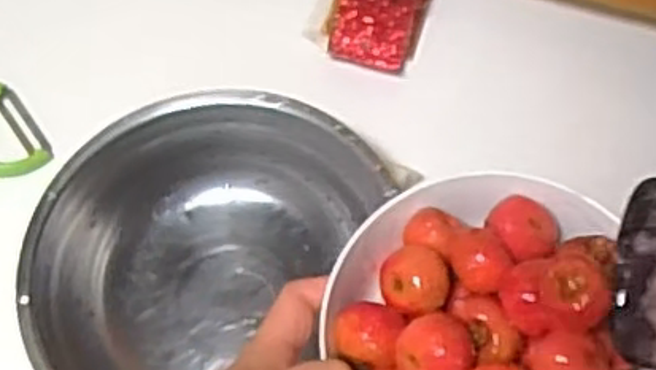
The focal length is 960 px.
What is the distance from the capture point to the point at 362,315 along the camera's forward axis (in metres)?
0.378

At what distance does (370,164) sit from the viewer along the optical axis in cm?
51.8

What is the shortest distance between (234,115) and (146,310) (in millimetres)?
123

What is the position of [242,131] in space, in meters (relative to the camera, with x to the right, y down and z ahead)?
(-0.049, -0.031, 0.556)

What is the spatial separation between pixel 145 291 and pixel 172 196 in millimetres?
58

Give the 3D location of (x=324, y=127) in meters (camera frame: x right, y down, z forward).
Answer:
(-0.002, -0.031, 0.534)

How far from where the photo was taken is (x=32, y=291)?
1.666ft

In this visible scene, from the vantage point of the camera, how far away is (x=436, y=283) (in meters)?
0.381

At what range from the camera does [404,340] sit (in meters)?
0.366

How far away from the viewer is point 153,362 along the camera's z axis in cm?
54.4

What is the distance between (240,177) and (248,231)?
32mm

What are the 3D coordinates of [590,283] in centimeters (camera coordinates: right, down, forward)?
(9.2, 3.5, 33.4)

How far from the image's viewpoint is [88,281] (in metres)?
0.525

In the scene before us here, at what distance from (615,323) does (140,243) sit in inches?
12.13

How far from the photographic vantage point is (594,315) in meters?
0.334

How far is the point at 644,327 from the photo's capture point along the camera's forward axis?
12.97 inches
